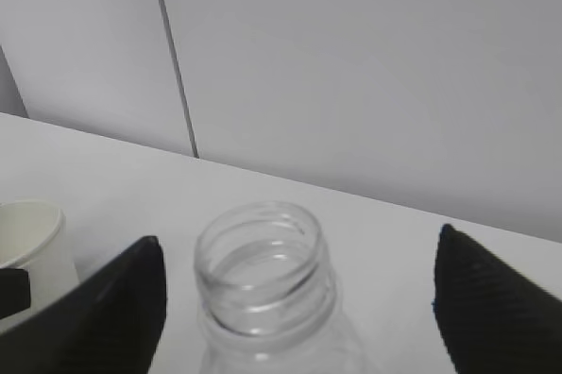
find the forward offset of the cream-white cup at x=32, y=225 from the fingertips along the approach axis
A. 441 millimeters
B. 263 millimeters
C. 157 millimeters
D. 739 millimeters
C.
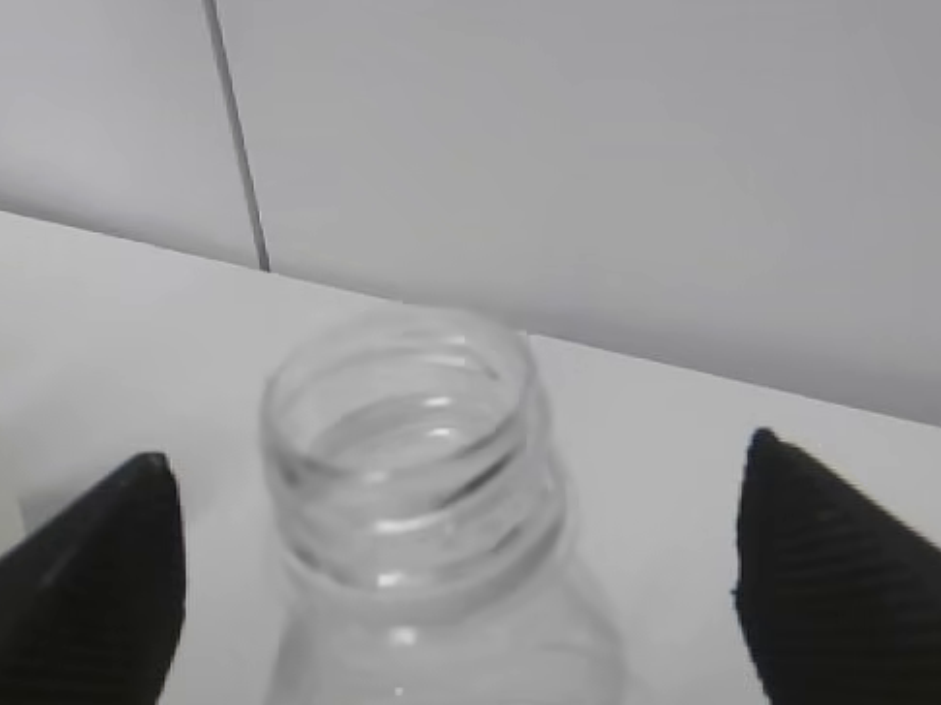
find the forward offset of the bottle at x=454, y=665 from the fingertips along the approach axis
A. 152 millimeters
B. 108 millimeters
B.
